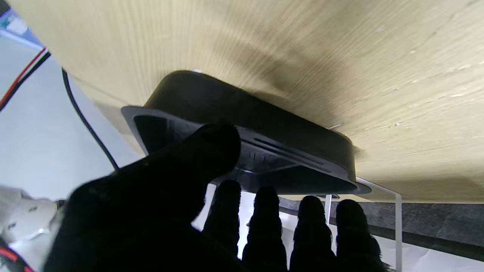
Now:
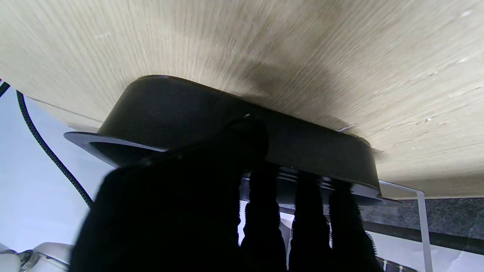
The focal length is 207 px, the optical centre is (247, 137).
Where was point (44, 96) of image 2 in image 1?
[85, 76]
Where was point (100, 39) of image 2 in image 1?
[158, 39]
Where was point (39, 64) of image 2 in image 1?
[97, 50]
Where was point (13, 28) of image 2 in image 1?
[91, 22]
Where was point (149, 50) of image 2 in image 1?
[194, 50]
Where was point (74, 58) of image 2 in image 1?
[130, 49]
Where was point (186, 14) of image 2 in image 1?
[229, 31]
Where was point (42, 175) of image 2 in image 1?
[47, 151]
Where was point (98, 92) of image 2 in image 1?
[137, 77]
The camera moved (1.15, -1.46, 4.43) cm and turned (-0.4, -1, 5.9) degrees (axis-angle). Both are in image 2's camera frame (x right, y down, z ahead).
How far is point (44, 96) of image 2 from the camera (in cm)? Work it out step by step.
Same point in image 1: (85, 76)
Lens distortion: small
With the camera's turn undone = (85, 76) rotated by (0.4, 1, -5.9) degrees = (85, 92)
Parallax in x = 85 - 44 = 41 px
Pixels from centre = 85 - 247 = -162 px
Depth = (focal length × move right - pixels from centre × move ahead) / parallax = (207 × 1.15 - (-162) × 4.43) / 41 = (238.05 - (-717.66)) / 41 = 955.71 / 41 = 23.3 cm
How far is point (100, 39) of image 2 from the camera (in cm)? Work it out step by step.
Same point in image 1: (158, 39)
Lens distortion: small
With the camera's turn undone = (158, 39) rotated by (0.4, 1, -5.9) degrees = (152, 47)
Parallax in x = 152 - 100 = 52 px
Pixels from centre = 152 - 247 = -95 px
Depth = (focal length × move right - pixels from centre × move ahead) / parallax = (207 × 1.15 - (-95) × 4.43) / 52 = (238.05 - (-420.85)) / 52 = 658.9 / 52 = 12.7 cm
